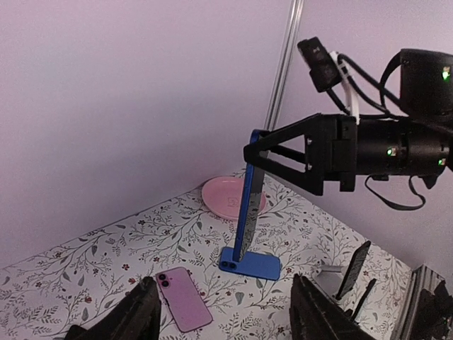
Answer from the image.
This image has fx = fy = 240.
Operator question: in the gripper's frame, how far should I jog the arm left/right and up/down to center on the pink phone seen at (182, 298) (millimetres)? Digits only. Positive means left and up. [+84, -342]
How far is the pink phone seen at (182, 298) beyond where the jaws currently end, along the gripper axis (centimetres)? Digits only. 21.7
